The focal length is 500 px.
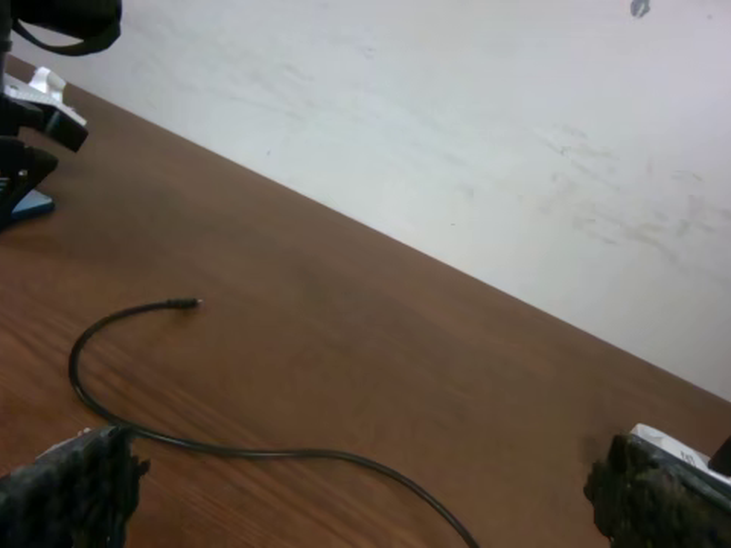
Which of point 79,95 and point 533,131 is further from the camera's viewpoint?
point 79,95

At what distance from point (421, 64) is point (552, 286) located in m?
0.306

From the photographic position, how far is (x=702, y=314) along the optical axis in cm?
55.0

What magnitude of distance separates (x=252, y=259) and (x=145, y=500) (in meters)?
0.271

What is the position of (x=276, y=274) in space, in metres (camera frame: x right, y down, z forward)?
(-0.086, 0.001, 0.479)

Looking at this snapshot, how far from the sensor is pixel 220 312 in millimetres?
399

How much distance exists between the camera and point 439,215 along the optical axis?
61.8 cm

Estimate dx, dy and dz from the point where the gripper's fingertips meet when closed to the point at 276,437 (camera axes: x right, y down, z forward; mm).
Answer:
(-57, 69, 218)

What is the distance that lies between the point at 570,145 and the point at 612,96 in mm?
62

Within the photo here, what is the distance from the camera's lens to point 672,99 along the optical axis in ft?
1.599

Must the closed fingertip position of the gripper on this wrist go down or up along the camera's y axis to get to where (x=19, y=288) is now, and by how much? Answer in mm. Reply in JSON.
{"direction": "up", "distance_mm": 24}

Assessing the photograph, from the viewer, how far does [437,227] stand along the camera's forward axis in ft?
2.050

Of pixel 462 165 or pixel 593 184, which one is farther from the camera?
pixel 462 165

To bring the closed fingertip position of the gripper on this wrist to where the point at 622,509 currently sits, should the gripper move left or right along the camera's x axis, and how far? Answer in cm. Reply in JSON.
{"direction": "right", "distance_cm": 4.6}

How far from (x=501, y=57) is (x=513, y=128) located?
7.7 centimetres

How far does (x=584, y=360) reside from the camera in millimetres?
543

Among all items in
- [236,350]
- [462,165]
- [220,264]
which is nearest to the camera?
[236,350]

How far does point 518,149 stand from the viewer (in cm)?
55.7

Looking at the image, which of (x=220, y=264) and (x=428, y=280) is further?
(x=428, y=280)

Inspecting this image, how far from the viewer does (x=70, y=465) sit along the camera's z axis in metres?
0.077

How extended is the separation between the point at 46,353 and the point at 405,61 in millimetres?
463

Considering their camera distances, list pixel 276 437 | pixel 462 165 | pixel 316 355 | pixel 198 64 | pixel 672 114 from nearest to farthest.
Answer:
pixel 276 437, pixel 316 355, pixel 672 114, pixel 462 165, pixel 198 64

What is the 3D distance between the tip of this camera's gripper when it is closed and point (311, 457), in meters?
0.230

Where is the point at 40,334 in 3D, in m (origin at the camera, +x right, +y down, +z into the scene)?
(-0.209, 0.039, 0.319)

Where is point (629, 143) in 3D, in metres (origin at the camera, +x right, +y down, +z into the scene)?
(0.279, -0.138, 0.515)

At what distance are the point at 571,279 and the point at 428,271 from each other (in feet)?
0.562

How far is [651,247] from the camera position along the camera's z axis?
21.41 inches
